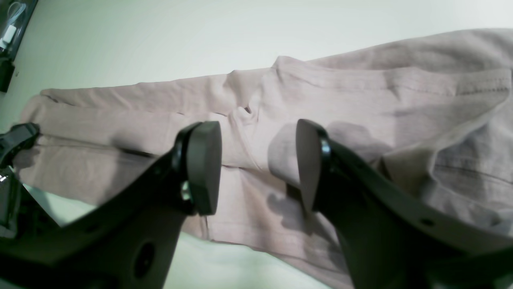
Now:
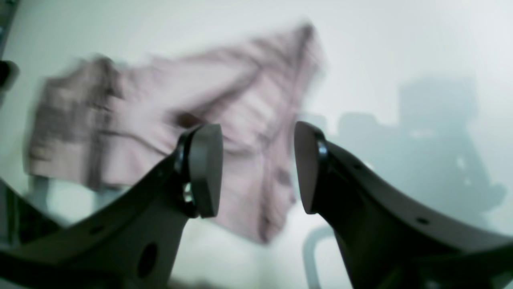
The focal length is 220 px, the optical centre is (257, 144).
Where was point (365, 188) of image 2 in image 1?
on the gripper
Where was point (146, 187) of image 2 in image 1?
on the gripper
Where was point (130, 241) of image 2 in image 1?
on the gripper
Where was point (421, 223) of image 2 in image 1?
on the gripper
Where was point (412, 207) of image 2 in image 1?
on the gripper
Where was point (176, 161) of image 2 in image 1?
on the gripper
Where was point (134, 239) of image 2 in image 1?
on the gripper
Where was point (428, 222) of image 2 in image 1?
on the gripper
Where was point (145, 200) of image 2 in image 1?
on the gripper
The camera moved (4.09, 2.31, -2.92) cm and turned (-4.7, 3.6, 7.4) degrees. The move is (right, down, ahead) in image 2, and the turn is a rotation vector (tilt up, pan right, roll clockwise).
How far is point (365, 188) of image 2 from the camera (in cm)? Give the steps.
In image 1: it moves with the camera, so can't triangulate
Depth by eye ≈ 6.7 cm
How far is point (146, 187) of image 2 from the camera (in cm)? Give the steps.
In image 1: it moves with the camera, so can't triangulate
Depth by eye ≈ 7.3 cm
